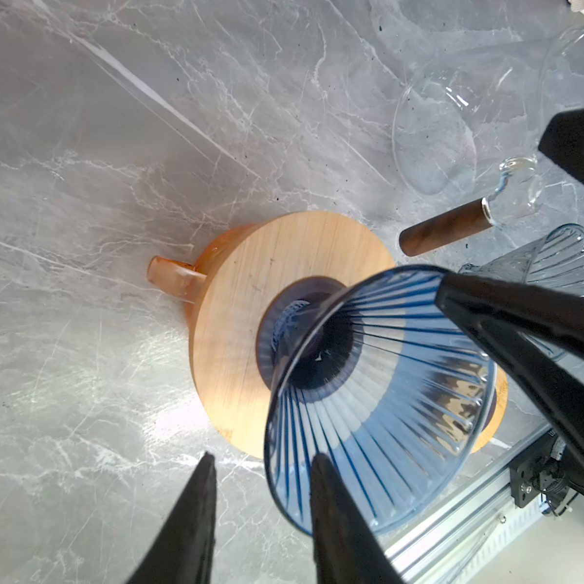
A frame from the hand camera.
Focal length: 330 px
Along the direction of approach, how far does the wooden collar near (240,315) lie ahead of the tips? Give it in cm.
6.4
How would the gripper need to translate, in its own coordinates, for its tips to touch the wooden handle near (443,232)? Give it in cm.
right by 13.4, up by 1.3, forward by 16.7
What lateral and vertical jog brings the TCP onto the line toward the wooden collar near (240,315)? Give it in cm.
left by 0.9, up by 1.1
